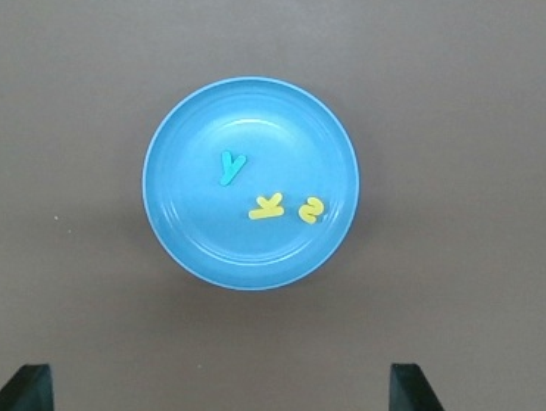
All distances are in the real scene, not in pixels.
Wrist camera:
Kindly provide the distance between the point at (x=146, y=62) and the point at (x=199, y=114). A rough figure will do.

69mm.

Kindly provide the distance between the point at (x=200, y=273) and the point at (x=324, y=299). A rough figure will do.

126mm.

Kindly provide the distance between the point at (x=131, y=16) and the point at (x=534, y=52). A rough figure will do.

379mm.

